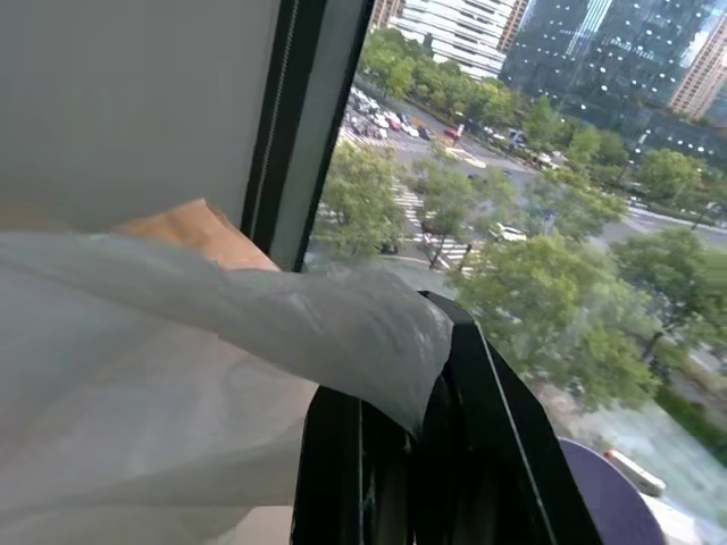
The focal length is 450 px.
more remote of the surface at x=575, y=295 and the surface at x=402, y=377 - The surface at x=575, y=295
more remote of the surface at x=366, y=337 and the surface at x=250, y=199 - The surface at x=250, y=199
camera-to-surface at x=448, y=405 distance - 6.4 cm
